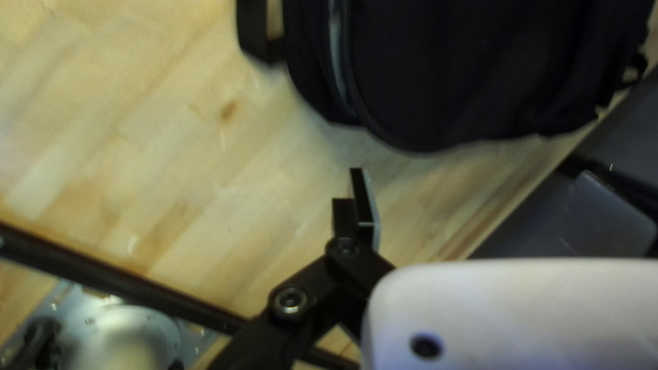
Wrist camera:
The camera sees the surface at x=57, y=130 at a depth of 29.2 centimetres.
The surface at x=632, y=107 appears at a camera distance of 69.6 centimetres.
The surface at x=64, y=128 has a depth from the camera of 29.3 centimetres.
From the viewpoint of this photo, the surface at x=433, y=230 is 53.0 centimetres away.
